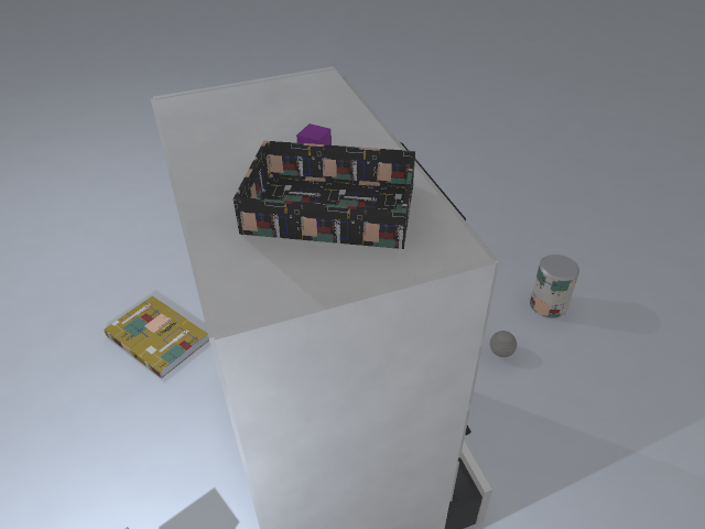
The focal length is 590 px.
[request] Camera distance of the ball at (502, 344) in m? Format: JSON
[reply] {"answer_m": 1.080}
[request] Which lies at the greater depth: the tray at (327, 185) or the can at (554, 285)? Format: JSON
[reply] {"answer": "can"}
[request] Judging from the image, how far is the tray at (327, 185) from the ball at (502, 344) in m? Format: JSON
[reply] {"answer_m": 0.632}
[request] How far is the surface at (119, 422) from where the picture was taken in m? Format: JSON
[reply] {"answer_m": 1.019}
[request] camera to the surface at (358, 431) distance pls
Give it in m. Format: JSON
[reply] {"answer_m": 0.574}
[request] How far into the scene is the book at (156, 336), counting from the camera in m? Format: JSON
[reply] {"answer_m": 1.138}
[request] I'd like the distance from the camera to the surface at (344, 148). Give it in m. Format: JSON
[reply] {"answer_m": 0.551}
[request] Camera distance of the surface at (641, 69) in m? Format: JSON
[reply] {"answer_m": 2.027}
